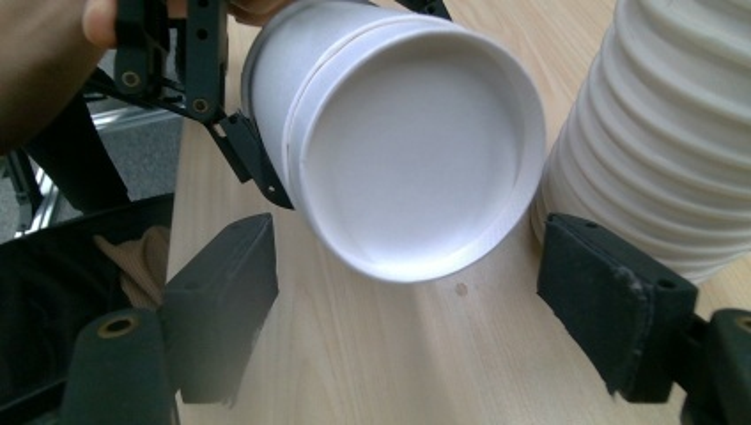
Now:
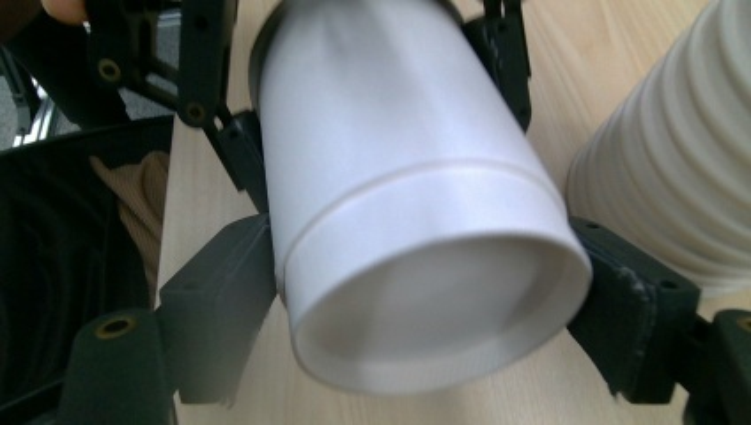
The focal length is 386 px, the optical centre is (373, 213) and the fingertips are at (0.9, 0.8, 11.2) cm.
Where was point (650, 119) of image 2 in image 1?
[590, 127]
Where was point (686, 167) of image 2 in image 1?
[627, 157]
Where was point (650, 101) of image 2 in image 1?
[585, 114]
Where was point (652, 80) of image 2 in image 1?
[583, 97]
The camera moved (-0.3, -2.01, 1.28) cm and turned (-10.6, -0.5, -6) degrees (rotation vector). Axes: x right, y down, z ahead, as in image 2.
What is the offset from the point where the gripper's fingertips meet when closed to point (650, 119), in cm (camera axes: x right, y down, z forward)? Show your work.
In image 1: (590, 127)
Lens distortion: small
Without the rotation = (590, 127) rotated by (10.6, 0.5, 6) degrees = (619, 73)
Shift in y = 73 − 119 = -46 px
Pixels from centre = 73 − 213 = -140 px
Depth = (focal length × move down − pixels from centre × move ahead) / shift = (386 × (-2.01) − (-140) × 1.28) / (-46) = (-775.86 − (-179.2)) / (-46) = -596.66 / (-46) = 13.0 cm
Right of the camera = (x − centre x) × depth / focal length = (650 − 373) × 13.0 / 386 = 9.3 cm
Down from the camera = (y − centre y) × depth / focal length = (119 − 213) × 13.0 / 386 = -3.2 cm
From the fingertips = (right, down, depth) − fingertips = (9.3, -3.2, 13.0) − (0.9, 0.8, 11.2) = (8.4, -4.0, 1.8) cm
Between the fingers? no
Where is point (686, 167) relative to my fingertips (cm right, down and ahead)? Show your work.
In image 1: (627, 157)
Lens distortion: small
Without the rotation = (627, 157) rotated by (10.6, 0.5, 6) degrees = (650, 110)
Shift in y = 110 − 167 = -57 px
Pixels from centre = 110 − 213 = -103 px
Depth = (focal length × move down − pixels from centre × move ahead) / shift = (386 × (-2.01) − (-103) × 1.28) / (-57) = (-775.86 − (-131.84)) / (-57) = -644.02 / (-57) = 11.3 cm
Right of the camera = (x − centre x) × depth / focal length = (686 − 373) × 11.3 / 386 = 9.2 cm
Down from the camera = (y − centre y) × depth / focal length = (167 − 213) × 11.3 / 386 = -1.3 cm
From the fingertips = (right, down, depth) − fingertips = (9.2, -1.3, 11.3) − (0.9, 0.8, 11.2) = (8.3, -2.1, 0.1) cm
Between the fingers? no
